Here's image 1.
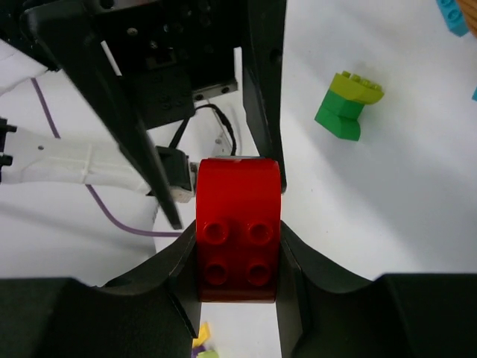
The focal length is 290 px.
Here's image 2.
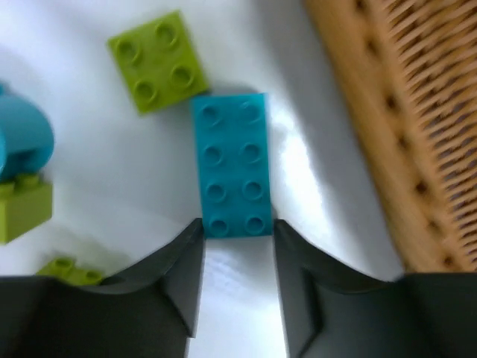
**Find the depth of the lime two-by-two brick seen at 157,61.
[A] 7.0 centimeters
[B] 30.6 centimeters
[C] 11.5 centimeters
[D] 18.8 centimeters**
[C]

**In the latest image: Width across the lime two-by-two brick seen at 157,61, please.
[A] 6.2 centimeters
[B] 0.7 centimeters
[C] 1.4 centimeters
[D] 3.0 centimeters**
[D]

